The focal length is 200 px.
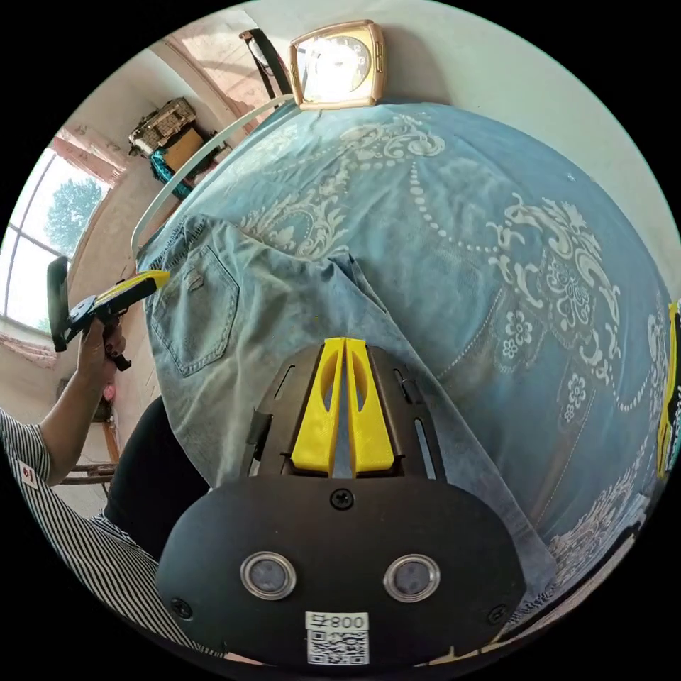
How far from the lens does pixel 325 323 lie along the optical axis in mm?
237

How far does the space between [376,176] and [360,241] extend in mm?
165

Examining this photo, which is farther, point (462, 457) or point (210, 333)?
point (210, 333)

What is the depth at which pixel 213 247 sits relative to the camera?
1.058 ft

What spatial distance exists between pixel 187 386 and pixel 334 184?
460 mm

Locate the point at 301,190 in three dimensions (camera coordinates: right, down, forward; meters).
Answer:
(-0.084, -0.317, 0.329)

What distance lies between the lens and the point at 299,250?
29.5cm

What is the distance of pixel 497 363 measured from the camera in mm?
186

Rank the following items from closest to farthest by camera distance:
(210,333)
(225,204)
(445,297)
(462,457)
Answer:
1. (462,457)
2. (445,297)
3. (210,333)
4. (225,204)

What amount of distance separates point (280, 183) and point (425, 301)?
426mm

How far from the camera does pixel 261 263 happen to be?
0.871ft

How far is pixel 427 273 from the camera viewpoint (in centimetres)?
23.1

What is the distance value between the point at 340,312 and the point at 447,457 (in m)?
0.200

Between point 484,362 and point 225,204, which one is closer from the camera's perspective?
point 484,362

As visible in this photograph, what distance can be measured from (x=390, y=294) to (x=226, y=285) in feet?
0.878

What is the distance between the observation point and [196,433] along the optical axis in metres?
0.249

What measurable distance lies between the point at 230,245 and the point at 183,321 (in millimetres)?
174

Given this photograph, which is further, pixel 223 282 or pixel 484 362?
pixel 223 282

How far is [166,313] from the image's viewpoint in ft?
1.062

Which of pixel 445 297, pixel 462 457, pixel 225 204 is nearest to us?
pixel 462 457

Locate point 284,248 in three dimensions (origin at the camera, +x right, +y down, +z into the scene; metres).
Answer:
(-0.099, -0.164, 0.305)

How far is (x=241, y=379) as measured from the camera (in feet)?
0.823

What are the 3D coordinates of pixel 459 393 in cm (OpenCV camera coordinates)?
(12.9, 5.3, 19.4)
